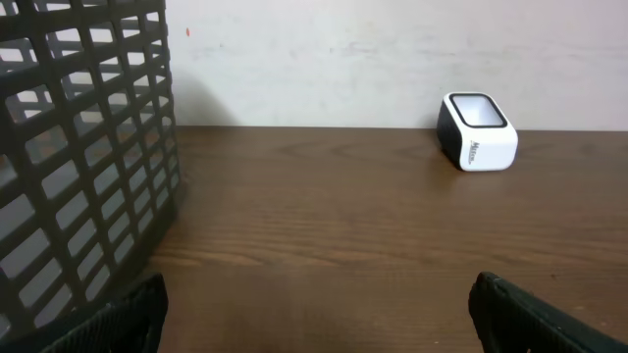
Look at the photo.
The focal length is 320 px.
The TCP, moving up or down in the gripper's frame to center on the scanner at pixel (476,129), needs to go 6.9 centimetres down.
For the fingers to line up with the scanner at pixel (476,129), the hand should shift 23.3 centimetres to the right.
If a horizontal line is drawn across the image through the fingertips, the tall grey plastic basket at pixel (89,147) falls above it.
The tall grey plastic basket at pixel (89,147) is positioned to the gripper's left.
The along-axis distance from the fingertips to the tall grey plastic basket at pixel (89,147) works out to 14.1 centimetres.
